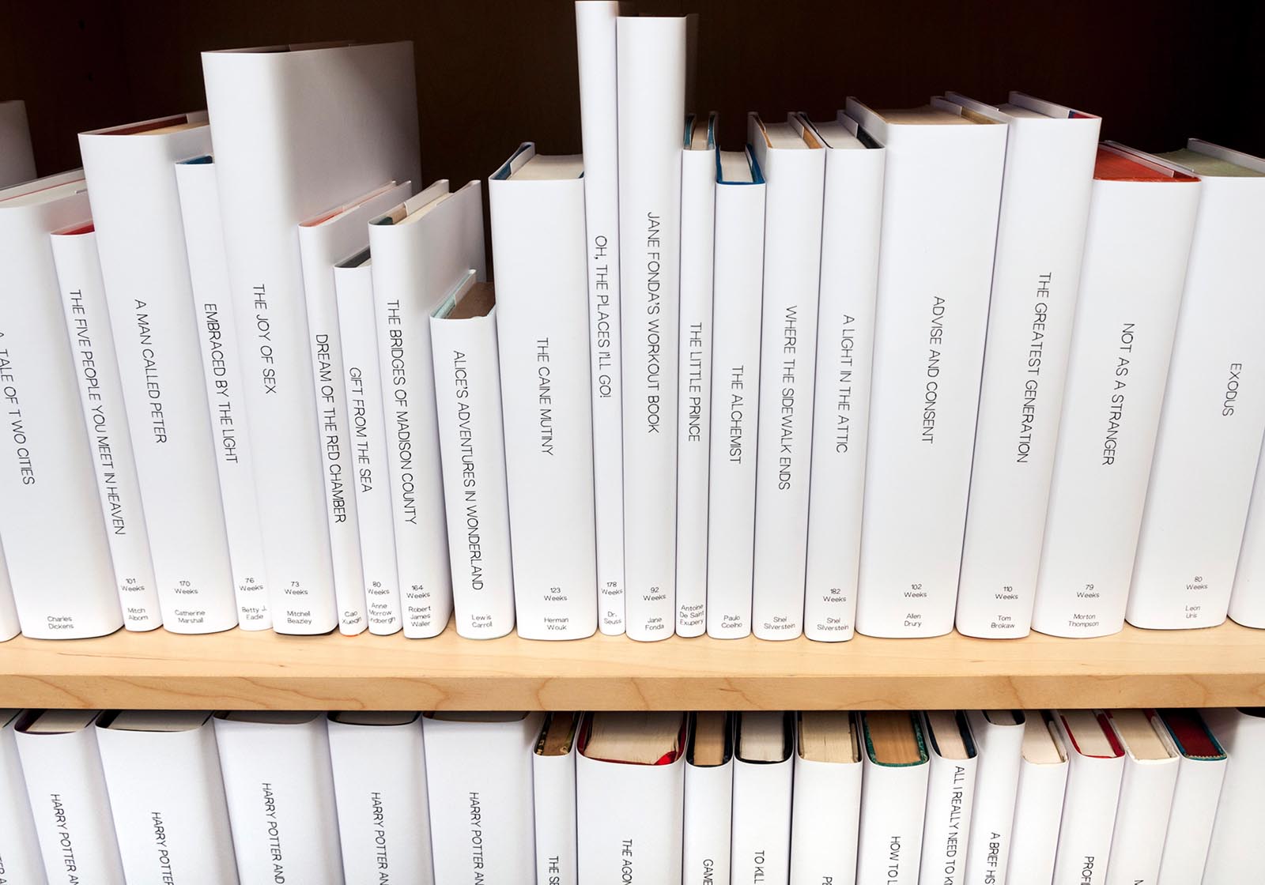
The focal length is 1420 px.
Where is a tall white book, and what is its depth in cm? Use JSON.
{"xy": [651, 315], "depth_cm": 63.8}
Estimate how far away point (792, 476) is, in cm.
66.8
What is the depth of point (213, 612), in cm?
70.6
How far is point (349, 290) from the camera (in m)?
0.634
